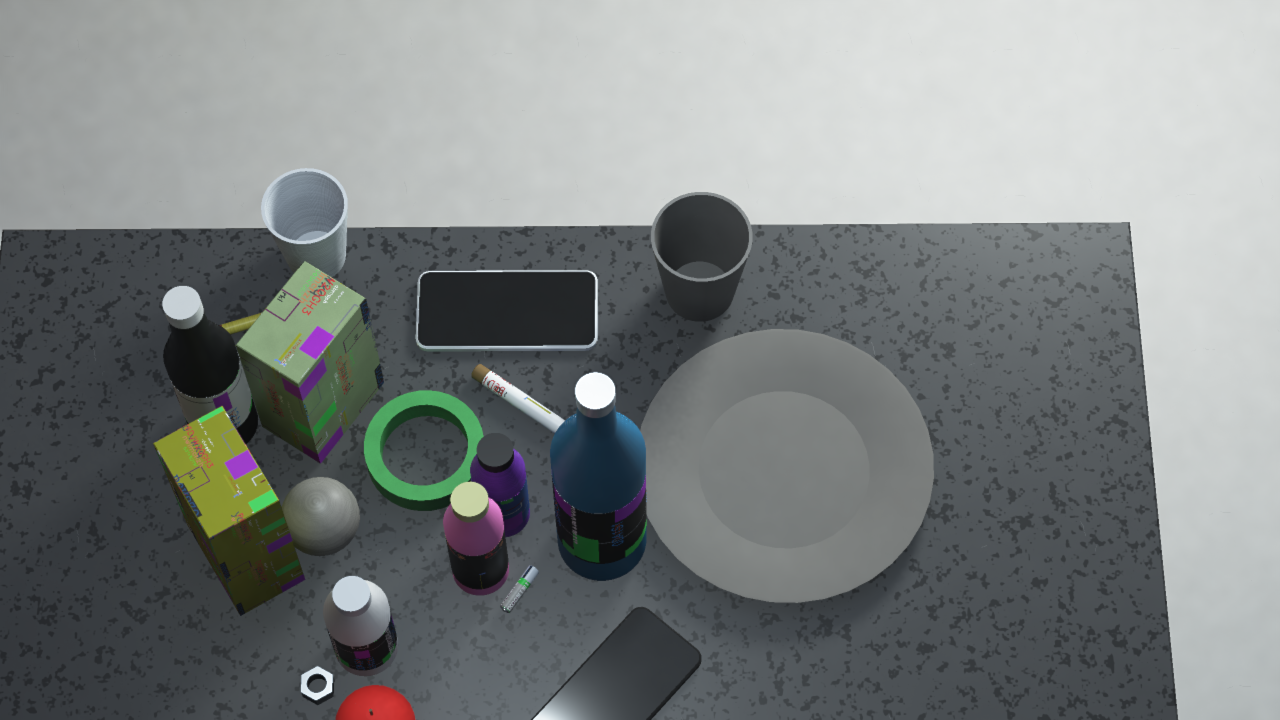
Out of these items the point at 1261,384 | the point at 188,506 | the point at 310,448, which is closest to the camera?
the point at 188,506

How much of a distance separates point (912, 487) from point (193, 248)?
68.0 cm

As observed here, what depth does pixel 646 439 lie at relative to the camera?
7.483ft

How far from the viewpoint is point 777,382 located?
231.5cm

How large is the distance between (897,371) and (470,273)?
38.9 centimetres

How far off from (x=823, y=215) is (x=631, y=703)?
105.0cm

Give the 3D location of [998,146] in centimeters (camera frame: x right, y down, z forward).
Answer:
(42.7, -25.4, 314.6)

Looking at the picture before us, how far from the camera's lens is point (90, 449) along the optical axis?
229.7cm

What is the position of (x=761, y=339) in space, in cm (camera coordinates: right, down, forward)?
(10.7, -1.8, 232.2)

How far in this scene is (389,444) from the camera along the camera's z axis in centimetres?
229.8

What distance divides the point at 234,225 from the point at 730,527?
1.05 metres

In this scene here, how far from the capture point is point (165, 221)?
3.11 meters

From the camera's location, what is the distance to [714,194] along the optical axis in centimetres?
228.6

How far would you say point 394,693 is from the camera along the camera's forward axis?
2.15 metres

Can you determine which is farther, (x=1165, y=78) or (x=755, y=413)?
(x=1165, y=78)

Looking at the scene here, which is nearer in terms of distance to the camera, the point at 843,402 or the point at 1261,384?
the point at 843,402

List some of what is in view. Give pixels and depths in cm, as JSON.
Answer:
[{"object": "bottle", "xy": [476, 540], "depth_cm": 213.4}, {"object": "box", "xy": [230, 510], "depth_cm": 208.1}]

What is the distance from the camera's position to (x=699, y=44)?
3209 mm
